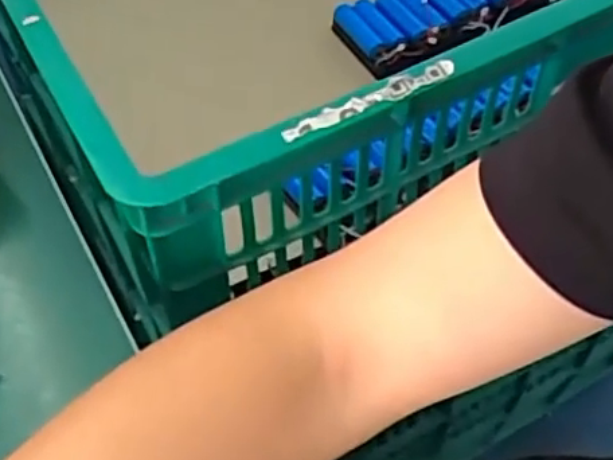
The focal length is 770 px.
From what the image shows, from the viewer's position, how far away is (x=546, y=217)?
0.273m

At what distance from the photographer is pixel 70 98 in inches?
15.36

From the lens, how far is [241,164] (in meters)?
0.360

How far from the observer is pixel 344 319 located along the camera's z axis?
1.000 ft

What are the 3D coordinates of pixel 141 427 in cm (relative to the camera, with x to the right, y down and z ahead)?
(-6.1, 7.0, 28.2)

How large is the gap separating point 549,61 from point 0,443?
0.357m

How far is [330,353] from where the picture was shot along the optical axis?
0.993 ft

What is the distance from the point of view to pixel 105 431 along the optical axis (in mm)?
281

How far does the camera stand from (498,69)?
0.413 m

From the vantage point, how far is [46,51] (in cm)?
41.0

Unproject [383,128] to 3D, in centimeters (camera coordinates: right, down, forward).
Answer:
(3.9, -5.4, 41.0)

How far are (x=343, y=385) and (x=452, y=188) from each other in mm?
88

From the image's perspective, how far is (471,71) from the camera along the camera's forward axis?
39.8cm

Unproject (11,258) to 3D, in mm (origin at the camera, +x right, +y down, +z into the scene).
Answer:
(-164, 16, 415)
